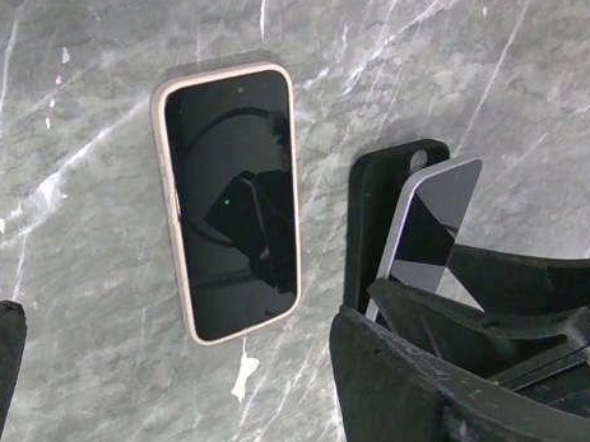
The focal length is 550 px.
What is the depth value of the small white scrap at <244, 377>?
(A) 0.357 meters
(B) 0.705 meters
Answer:
(A) 0.357 meters
Distance of point <219, 310> from camera < 0.6 meters?
(A) Yes
(B) No
Answer:
(A) Yes
Which is the closer of the two, point <148, 112> or point <379, 243>?
(A) point <148, 112>
(B) point <379, 243>
Answer:
(A) point <148, 112>
In this photo, does point <580, 403> lie less than 0.2 meters from the point the shot was taken from?
(A) Yes
(B) No
Answer:
(B) No
Camera distance of point <280, 98>?
(A) 0.058 meters
(B) 0.291 meters
(C) 0.099 meters
(D) 0.170 meters
Answer:
(B) 0.291 meters
Work out how far point <379, 243> is from the small white scrap at <244, 377>.
(A) 0.063 meters
(B) 0.032 meters
(C) 0.125 meters
(D) 0.016 meters
Answer:
(C) 0.125 meters
